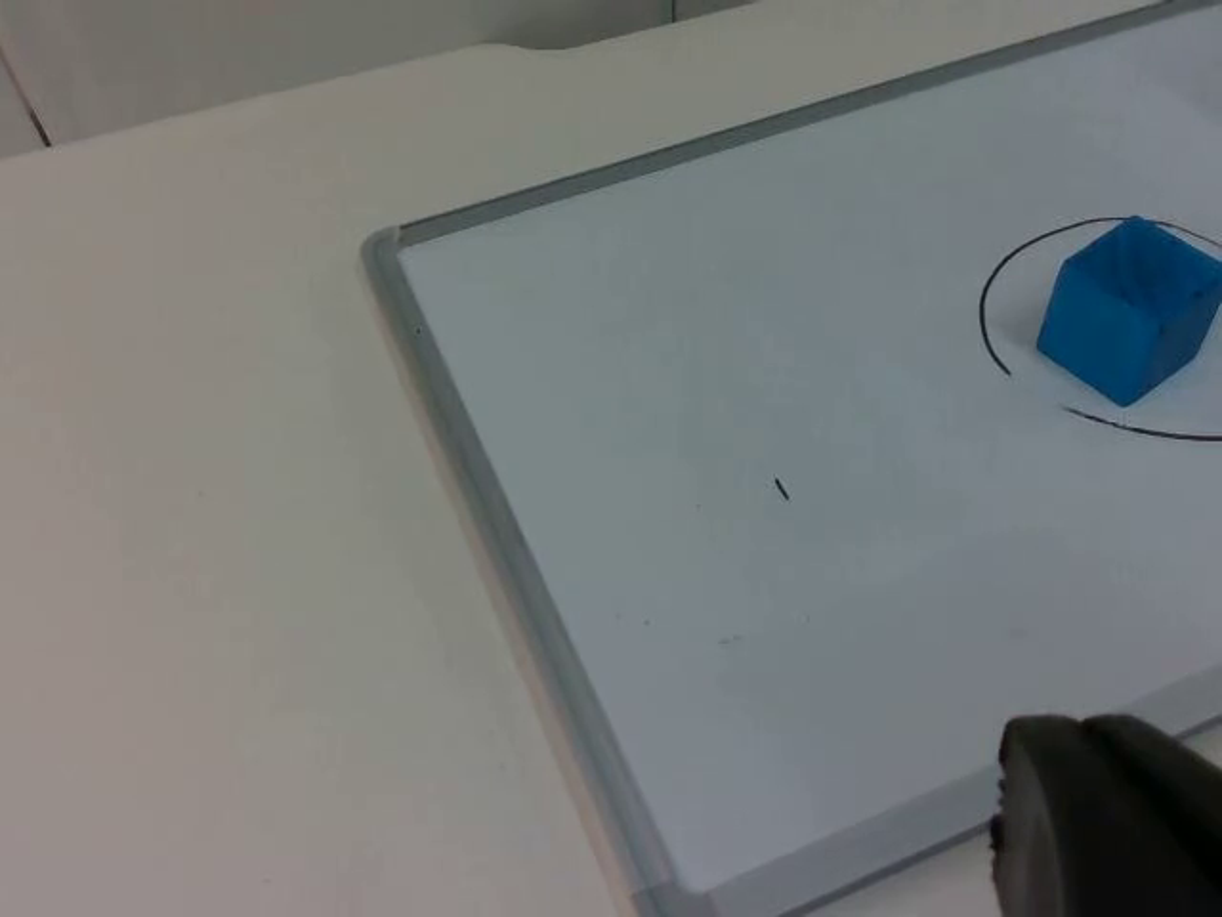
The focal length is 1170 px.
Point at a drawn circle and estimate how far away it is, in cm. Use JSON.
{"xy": [1121, 419], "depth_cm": 50.5}
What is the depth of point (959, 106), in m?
0.661
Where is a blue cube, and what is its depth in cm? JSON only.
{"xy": [1138, 295], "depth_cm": 48.1}
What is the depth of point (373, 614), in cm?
46.2
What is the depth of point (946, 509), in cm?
48.0
